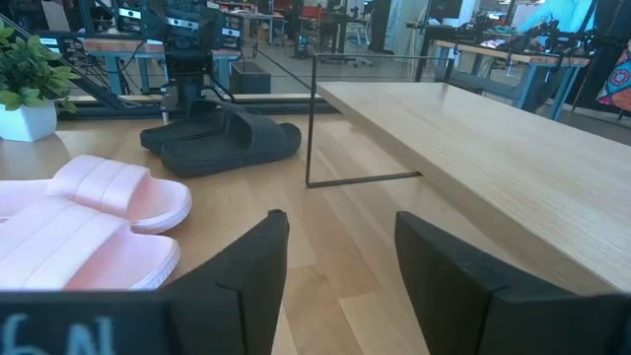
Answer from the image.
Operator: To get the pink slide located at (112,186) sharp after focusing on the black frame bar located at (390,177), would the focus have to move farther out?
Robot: no
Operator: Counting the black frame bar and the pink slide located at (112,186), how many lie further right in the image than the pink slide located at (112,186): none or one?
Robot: one
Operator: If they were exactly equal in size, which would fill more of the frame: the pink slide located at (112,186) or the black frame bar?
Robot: the pink slide
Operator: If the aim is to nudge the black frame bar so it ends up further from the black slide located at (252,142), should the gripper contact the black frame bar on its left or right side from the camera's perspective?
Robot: left
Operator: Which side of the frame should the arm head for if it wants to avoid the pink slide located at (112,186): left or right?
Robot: right
